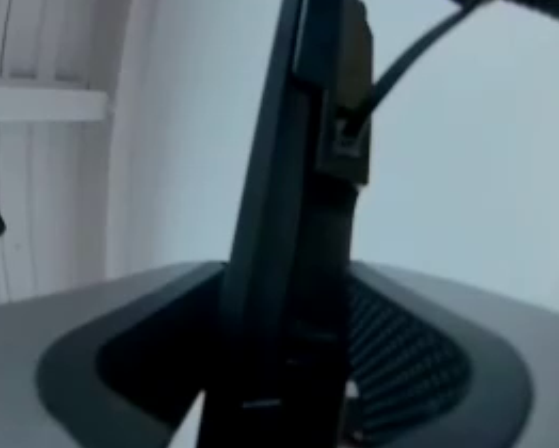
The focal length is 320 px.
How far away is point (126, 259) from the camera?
5.924 ft

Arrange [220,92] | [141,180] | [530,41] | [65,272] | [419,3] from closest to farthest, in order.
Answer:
[530,41] < [419,3] < [220,92] < [141,180] < [65,272]

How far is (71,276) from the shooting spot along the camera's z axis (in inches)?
79.40

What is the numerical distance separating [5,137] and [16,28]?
564 millimetres

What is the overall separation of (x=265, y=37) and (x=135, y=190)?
1.077 m

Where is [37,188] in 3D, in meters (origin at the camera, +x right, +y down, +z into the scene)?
(-1.370, -0.114, 1.605)

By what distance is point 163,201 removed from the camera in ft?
4.845

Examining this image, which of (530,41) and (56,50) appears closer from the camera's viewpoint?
(530,41)

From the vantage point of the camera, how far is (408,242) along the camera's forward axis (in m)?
0.861

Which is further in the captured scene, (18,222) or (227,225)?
(18,222)

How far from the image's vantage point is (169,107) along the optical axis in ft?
4.304

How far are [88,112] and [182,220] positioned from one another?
0.734 metres

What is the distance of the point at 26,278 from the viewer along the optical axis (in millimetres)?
1779

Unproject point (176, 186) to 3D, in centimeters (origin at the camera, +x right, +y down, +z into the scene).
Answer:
(-45.6, -15.0, 139.3)

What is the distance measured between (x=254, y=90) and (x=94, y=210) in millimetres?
1262

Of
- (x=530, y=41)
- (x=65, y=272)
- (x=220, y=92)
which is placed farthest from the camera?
(x=65, y=272)

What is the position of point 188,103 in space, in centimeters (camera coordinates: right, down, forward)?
(-38.1, -48.0, 123.3)

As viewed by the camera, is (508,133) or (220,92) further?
(220,92)

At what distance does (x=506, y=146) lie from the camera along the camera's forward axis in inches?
25.71

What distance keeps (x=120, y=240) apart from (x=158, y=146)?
628 millimetres

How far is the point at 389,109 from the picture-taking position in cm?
78.7

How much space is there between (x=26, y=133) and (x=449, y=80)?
6.331 ft

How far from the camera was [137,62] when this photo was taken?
4.387 ft
